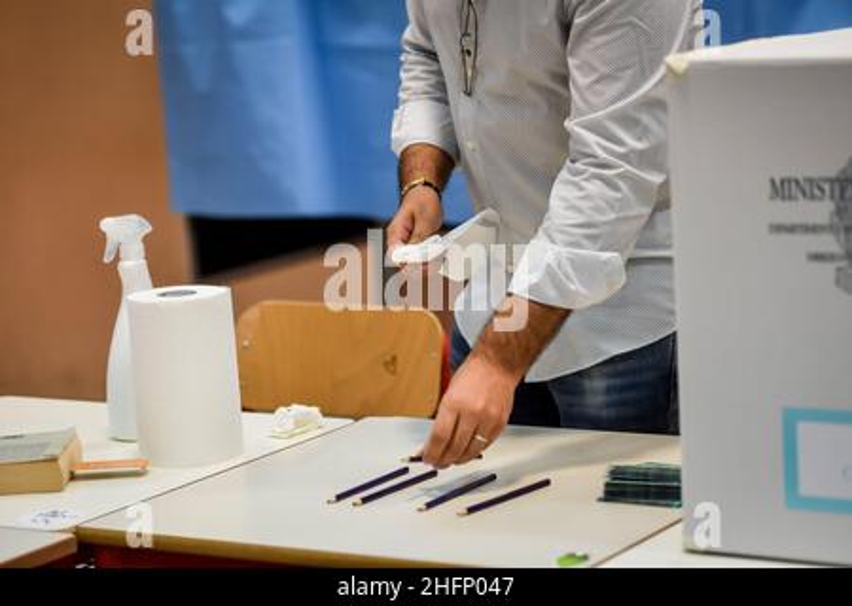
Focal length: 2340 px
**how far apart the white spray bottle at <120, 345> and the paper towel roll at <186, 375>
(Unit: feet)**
0.7

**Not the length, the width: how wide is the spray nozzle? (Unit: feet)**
0.2

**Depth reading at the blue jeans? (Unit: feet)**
10.1

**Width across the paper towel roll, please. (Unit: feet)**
0.4

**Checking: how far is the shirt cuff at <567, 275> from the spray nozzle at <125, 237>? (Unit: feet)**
2.1

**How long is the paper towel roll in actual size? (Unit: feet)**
0.7

